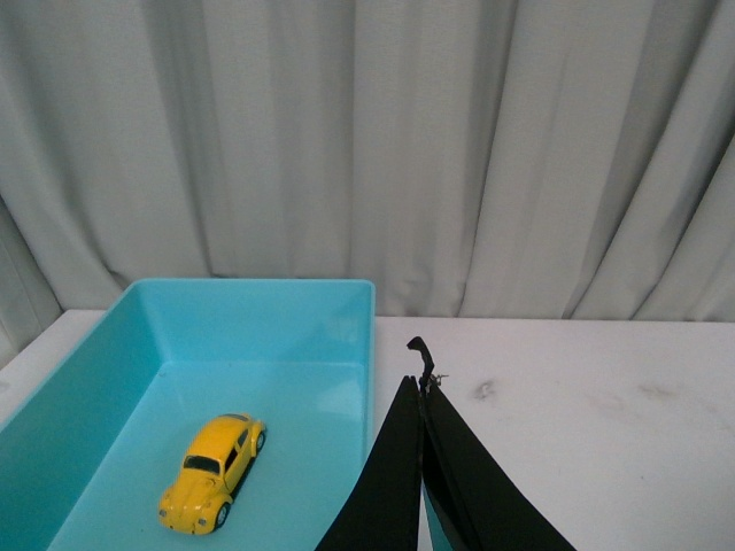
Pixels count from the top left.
Is it the yellow beetle toy located at (215, 471) or point (29, 41) that's farther from the camera?
Point (29, 41).
Taking depth into account, what's the distance between the yellow beetle toy located at (215, 471) and point (29, 41) (centimeters)?
41.0 cm.
Where along the depth axis is point (613, 313), counting from the camera (centimeters)?
58.2 cm.
Can you tell how far point (575, 377) is from the camera (centimeters)?
49.6 cm.
What's the distance from my viewpoint to point (446, 168) (centimeters)?
45.9 cm.
Is point (517, 525) less than 10 cm away from where the picture was taken?
Yep.
how far is it point (575, 377) to point (613, 313)
(Unit: centimeters)
13.8 cm.
